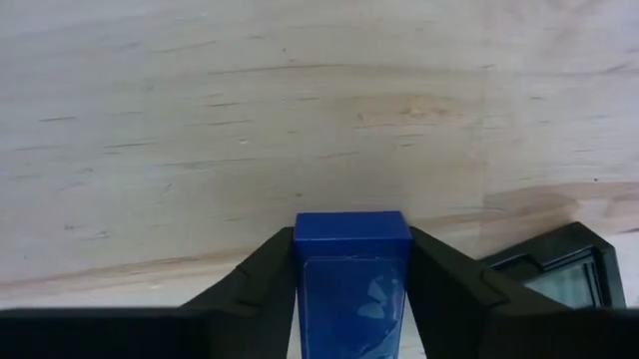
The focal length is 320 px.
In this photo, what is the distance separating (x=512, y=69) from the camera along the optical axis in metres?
0.09

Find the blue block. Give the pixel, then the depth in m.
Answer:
[351,284], 0.095 m

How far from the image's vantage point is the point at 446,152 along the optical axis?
9.5 cm

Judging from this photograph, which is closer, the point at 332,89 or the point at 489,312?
the point at 489,312

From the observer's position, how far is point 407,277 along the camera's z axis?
0.10 meters

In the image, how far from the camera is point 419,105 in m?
0.09

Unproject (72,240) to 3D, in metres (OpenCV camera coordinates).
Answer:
(-0.083, 0.019, 0.106)

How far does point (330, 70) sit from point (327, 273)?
5.6cm

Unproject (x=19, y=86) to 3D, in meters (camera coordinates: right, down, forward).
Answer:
(-0.080, -0.025, 0.085)

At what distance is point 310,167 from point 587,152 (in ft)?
0.27

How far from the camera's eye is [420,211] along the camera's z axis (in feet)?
0.34

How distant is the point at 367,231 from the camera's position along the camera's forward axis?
0.09 m

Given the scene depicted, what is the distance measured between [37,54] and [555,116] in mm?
140

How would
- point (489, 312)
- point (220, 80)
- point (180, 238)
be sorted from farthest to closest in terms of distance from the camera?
point (180, 238) > point (220, 80) > point (489, 312)

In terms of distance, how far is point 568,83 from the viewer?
0.286 feet

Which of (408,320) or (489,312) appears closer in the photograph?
(489,312)

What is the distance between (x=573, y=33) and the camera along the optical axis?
82 millimetres

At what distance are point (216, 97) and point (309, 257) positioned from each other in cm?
5.1
